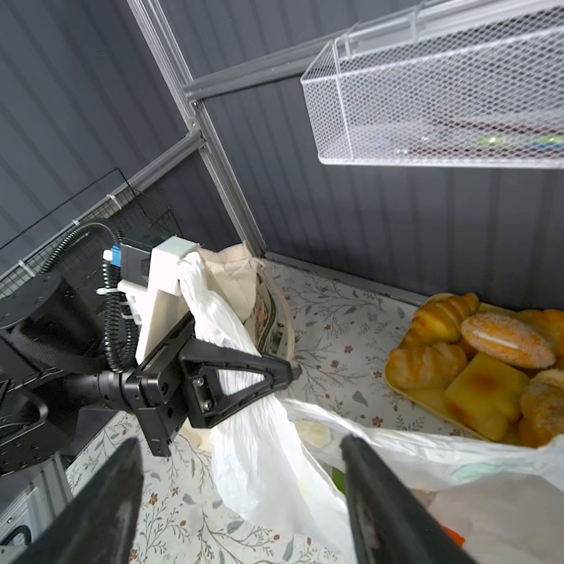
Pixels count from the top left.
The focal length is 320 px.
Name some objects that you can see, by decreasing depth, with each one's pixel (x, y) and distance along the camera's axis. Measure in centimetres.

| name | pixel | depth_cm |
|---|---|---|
| bread | [439, 320] | 53.9 |
| bread | [418, 366] | 50.7 |
| bread | [507, 339] | 44.4 |
| bread | [484, 397] | 43.4 |

